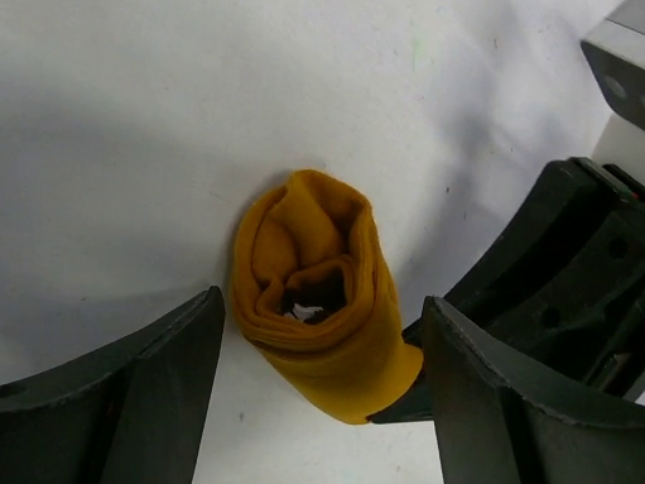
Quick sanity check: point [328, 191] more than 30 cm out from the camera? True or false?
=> false
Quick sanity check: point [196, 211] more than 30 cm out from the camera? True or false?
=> false
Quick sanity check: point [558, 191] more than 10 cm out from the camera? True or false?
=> true
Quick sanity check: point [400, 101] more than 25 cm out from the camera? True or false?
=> false
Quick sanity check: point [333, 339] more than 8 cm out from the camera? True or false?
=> true
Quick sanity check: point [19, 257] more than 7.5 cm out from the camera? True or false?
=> true
